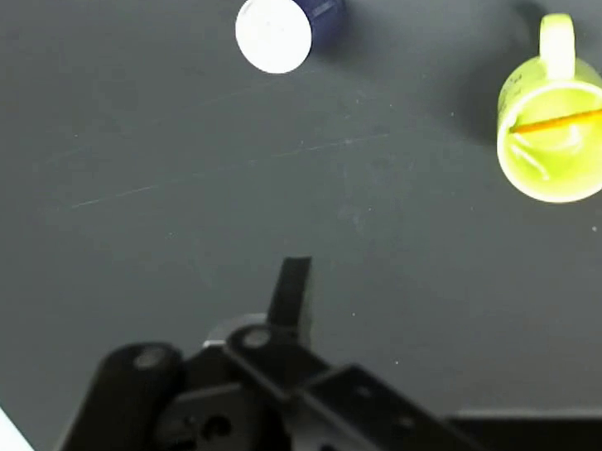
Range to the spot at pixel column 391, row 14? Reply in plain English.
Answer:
Measured from the camera, the spot at pixel column 391, row 14 is 48.2 centimeters away.
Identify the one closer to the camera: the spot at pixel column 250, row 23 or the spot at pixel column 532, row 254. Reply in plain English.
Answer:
Comparing the spot at pixel column 250, row 23 and the spot at pixel column 532, row 254, the smaller distance from the camera belongs to the spot at pixel column 250, row 23.
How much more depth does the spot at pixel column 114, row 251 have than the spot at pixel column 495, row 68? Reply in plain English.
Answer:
The range offset of the spot at pixel column 114, row 251 beyond the spot at pixel column 495, row 68 is 20.1 centimeters.
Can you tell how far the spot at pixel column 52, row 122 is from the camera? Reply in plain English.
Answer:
The z-distance from the camera to the spot at pixel column 52, row 122 is 62.3 centimeters.
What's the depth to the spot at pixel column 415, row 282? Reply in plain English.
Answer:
The spot at pixel column 415, row 282 appears at a camera distance of 59.0 centimeters.
